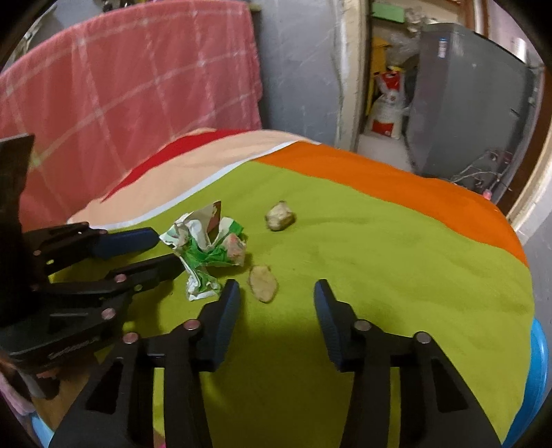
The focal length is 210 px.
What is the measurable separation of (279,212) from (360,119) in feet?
1.88

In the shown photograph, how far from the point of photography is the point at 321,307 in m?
0.10

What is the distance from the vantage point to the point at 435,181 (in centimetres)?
18.4

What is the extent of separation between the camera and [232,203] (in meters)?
0.17

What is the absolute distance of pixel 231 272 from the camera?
0.14 meters

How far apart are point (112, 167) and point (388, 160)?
4.053ft

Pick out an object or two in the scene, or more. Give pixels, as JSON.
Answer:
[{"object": "blue bin", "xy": [538, 365]}]

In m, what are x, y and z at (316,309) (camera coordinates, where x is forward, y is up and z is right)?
(0.110, -0.044, 0.024)

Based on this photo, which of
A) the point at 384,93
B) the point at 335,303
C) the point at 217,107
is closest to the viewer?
the point at 335,303

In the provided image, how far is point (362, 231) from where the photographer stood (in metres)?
0.14

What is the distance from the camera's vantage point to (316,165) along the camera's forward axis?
0.620 ft

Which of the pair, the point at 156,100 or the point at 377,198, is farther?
the point at 156,100

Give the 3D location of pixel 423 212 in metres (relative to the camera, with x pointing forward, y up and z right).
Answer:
(0.145, 0.015, 0.125)

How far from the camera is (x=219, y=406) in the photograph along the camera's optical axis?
0.08m

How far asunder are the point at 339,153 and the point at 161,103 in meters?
0.27

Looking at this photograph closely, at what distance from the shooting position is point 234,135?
0.25 m

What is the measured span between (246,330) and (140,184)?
183 millimetres

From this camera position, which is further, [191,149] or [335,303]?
[191,149]
